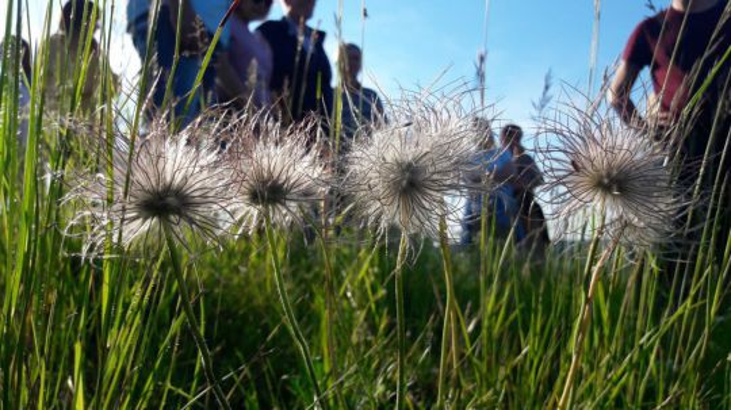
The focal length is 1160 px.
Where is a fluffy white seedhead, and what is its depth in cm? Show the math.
Position in the image: (153, 191)
Opposite edges: (73, 219), (226, 171)
Size in the image = √((226 − 73)² + (219 − 171)²) = 160 px
Real size ≈ 6.0 cm
Depth = focal length × real size / size in the image = 1160 × 6.0 / 160 = 43.5 cm
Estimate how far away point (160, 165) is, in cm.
43.6
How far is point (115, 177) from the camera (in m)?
0.443
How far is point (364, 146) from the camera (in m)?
0.471
